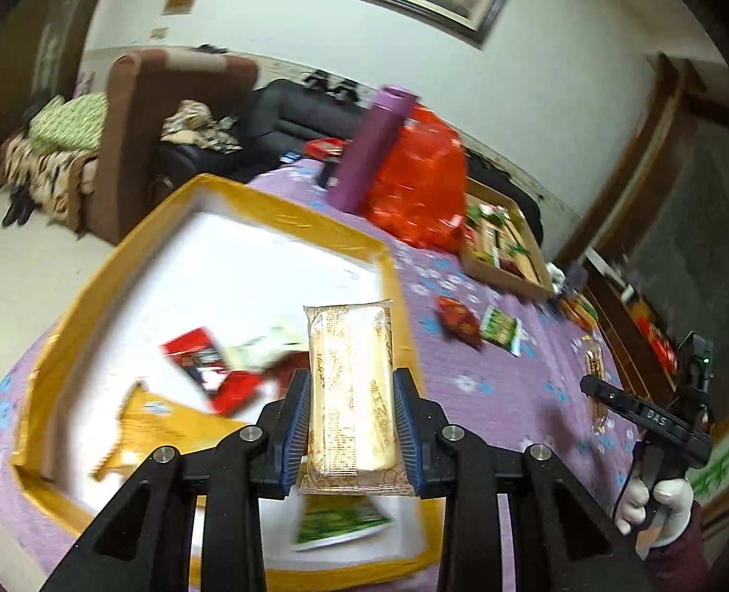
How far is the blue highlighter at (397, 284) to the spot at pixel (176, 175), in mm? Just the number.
No blue highlighter in this image
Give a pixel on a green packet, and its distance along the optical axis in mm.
(342, 523), 118 mm
